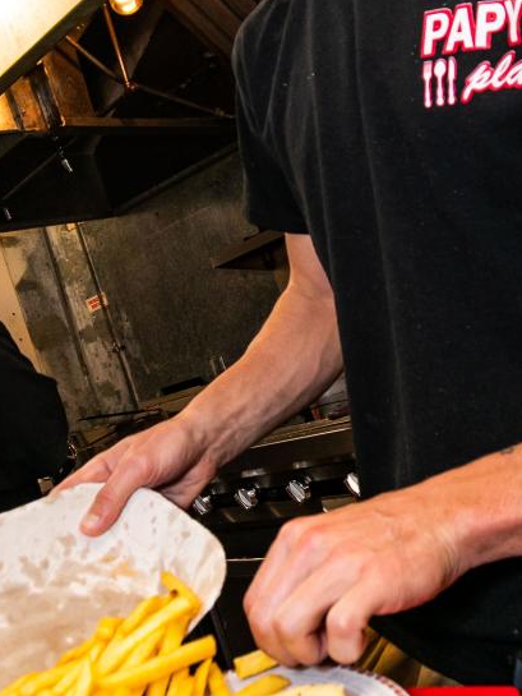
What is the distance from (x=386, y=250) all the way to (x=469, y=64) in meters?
0.26

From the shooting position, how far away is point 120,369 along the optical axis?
574 centimetres

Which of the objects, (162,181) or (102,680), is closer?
(102,680)

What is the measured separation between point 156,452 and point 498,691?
613mm

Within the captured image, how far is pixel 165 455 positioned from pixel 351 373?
308 mm

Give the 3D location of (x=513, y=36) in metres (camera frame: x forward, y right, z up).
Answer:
(1.04, 0.31, 0.38)

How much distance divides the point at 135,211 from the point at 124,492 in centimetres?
423

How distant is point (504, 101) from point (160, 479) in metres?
0.73

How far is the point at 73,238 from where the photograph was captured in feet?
19.0

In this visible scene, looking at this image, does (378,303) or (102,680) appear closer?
(102,680)

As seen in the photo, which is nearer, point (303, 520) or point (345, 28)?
point (303, 520)

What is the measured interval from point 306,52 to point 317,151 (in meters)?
0.17

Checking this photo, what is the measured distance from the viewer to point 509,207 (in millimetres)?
1086

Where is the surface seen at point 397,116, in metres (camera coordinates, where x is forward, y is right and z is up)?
(1.14, 0.18, 0.31)

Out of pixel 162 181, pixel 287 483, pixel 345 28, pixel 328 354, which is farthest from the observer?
pixel 162 181

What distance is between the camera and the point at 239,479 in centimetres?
362

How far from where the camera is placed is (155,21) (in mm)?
3563

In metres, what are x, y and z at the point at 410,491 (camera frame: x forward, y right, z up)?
(0.93, 0.15, -0.14)

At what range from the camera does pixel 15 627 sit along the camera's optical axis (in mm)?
1173

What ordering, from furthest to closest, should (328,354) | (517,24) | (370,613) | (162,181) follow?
(162,181), (328,354), (517,24), (370,613)

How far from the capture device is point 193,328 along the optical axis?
528 centimetres

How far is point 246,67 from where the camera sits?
1471mm

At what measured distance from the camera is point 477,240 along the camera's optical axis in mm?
1106
